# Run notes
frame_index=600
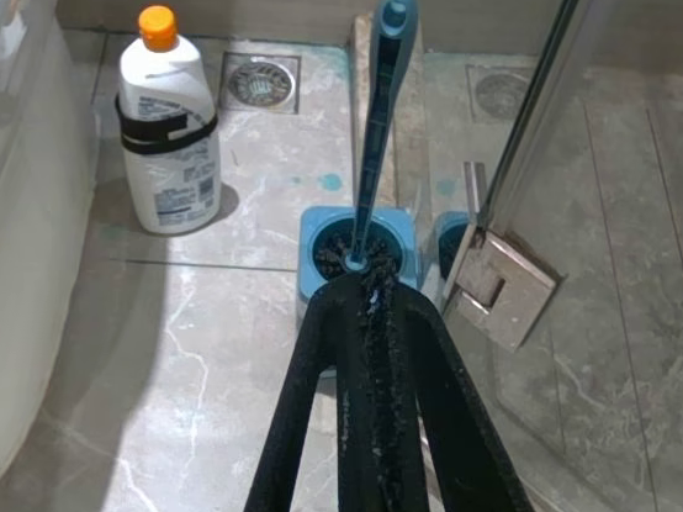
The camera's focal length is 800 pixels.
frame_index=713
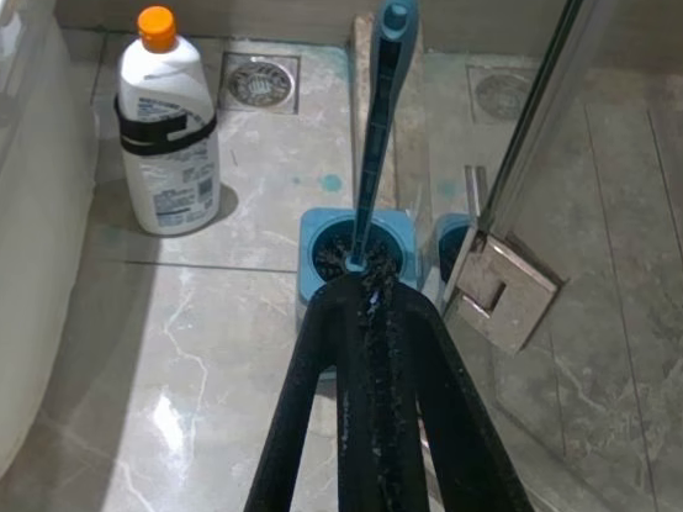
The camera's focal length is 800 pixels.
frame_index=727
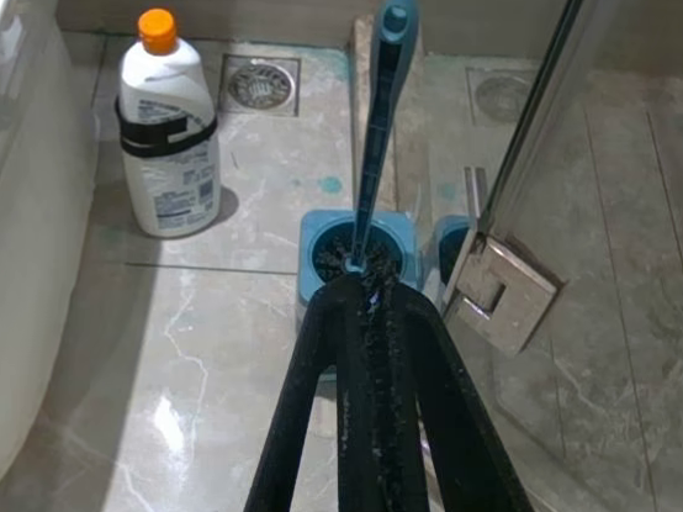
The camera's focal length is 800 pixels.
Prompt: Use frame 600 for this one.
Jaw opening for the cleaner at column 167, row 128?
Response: 89 millimeters

